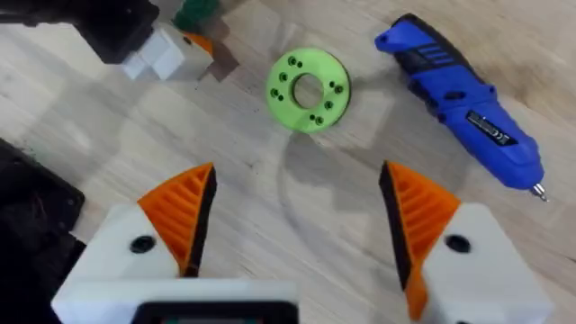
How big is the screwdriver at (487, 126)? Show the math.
Physical span ≈ 20.4 cm
Edges: (391, 24), (541, 183)
Apparent span = sqrt((541 - 391)^2 + (183 - 24)^2) = 219 px
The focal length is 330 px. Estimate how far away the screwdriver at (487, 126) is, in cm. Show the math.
Depth = focal length * physical span / apparent span = 330 * 20.4 / 219 = 30.7 cm
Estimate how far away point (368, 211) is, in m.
0.38
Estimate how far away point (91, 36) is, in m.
0.27
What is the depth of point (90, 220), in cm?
46.7
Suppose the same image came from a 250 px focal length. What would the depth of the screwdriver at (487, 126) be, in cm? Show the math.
Depth = focal length * physical span / apparent span = 250 * 20.4 / 219 = 23.3 cm
